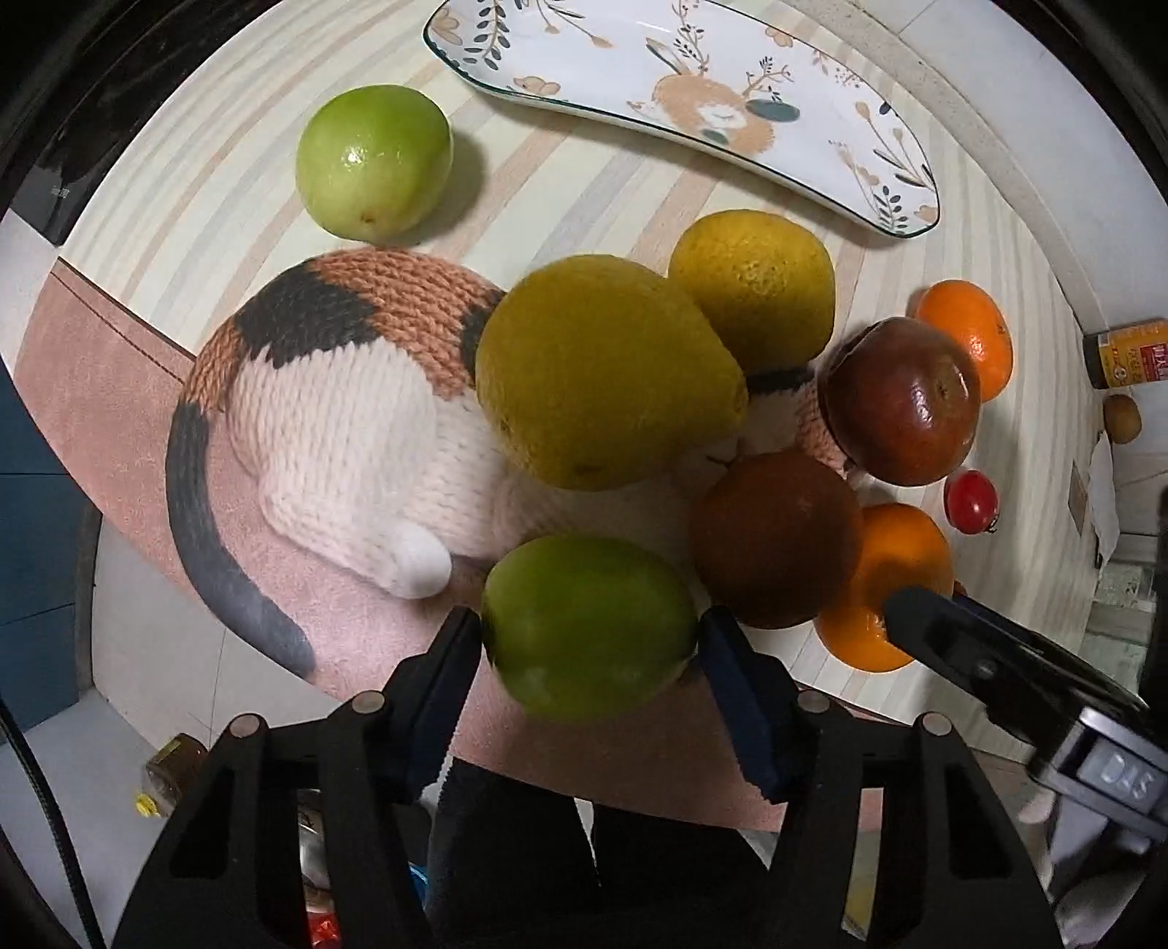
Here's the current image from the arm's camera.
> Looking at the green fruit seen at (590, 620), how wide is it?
5.4 centimeters
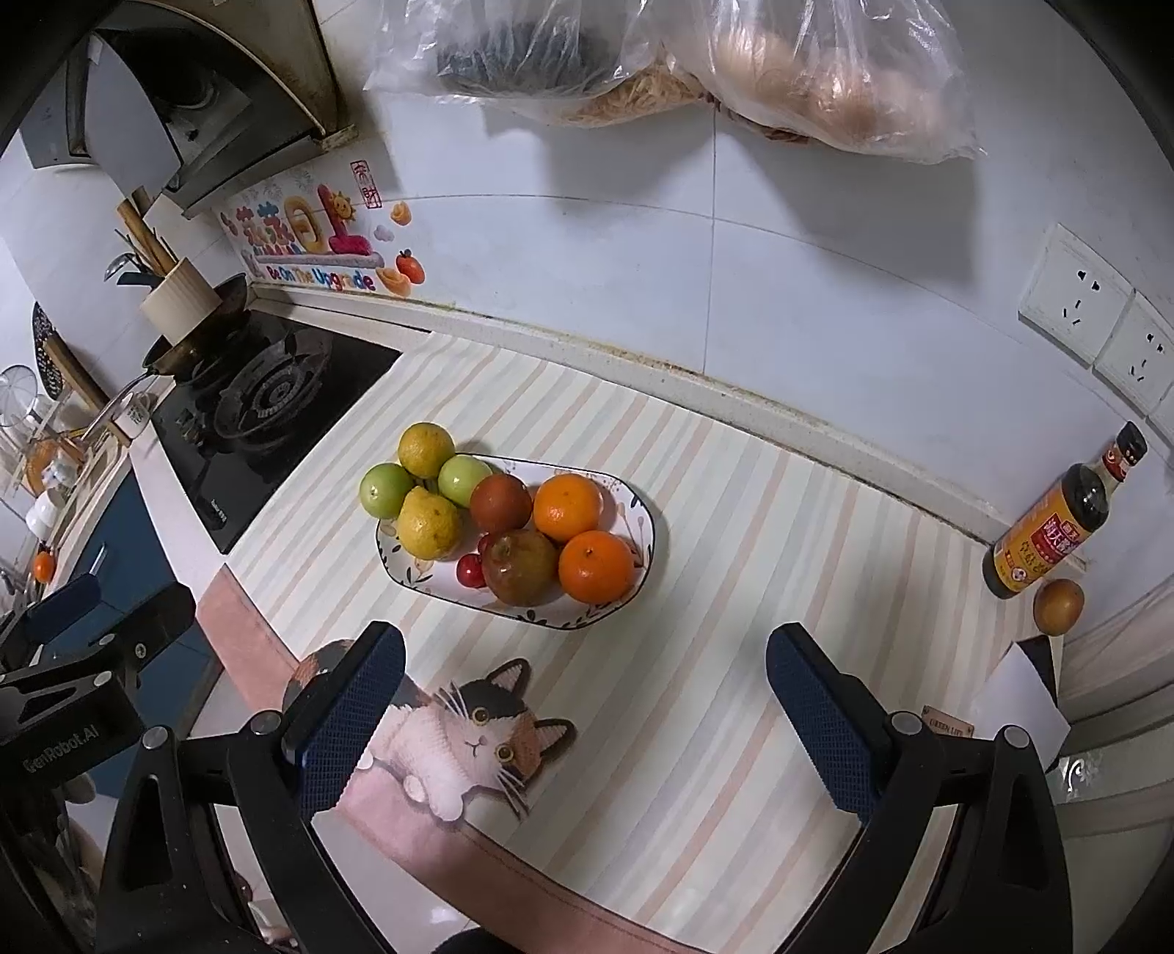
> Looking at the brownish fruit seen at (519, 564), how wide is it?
6.0 centimeters
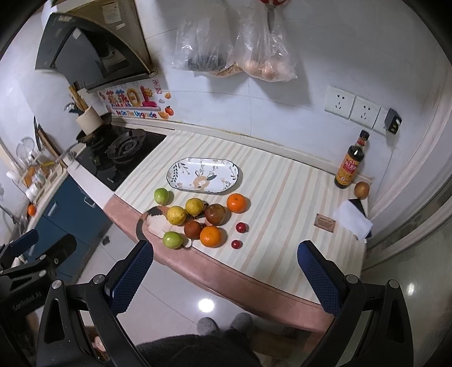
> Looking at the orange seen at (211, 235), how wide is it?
6.1 centimeters
